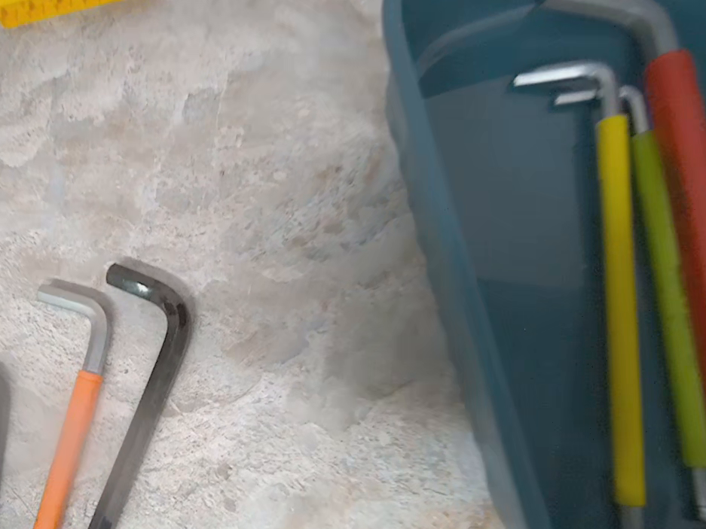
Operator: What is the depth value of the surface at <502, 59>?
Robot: About 26.7 centimetres.
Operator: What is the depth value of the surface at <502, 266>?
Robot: About 24.5 centimetres.
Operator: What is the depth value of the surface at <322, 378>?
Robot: About 22.9 centimetres.
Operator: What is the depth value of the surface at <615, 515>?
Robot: About 22.4 centimetres.
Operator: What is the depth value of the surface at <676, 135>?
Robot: About 24.1 centimetres.
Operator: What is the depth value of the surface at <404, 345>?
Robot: About 23.5 centimetres.
